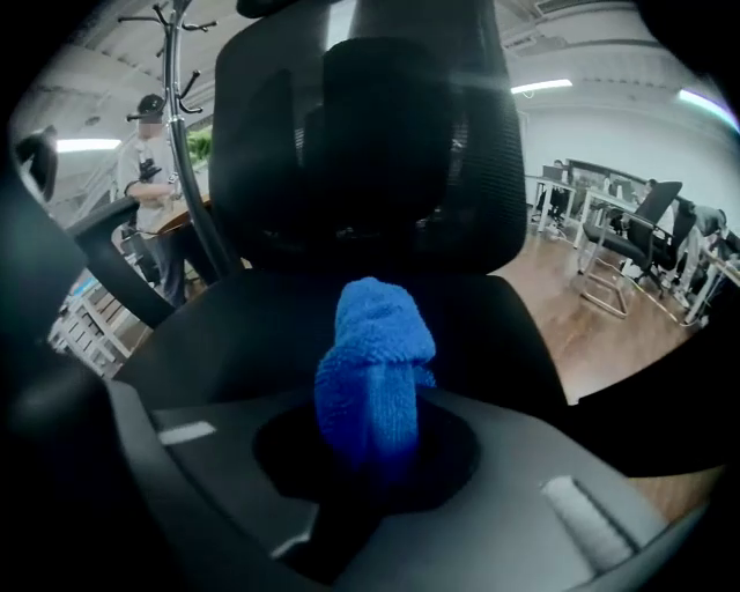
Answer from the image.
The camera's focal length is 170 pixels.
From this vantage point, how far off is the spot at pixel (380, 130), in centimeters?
Approximately 13.1 cm
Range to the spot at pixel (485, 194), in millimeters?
Approximately 154 mm
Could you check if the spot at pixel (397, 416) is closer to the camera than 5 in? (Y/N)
Y
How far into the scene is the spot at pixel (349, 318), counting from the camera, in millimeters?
Approximately 82 mm
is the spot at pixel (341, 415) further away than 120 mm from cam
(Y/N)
N
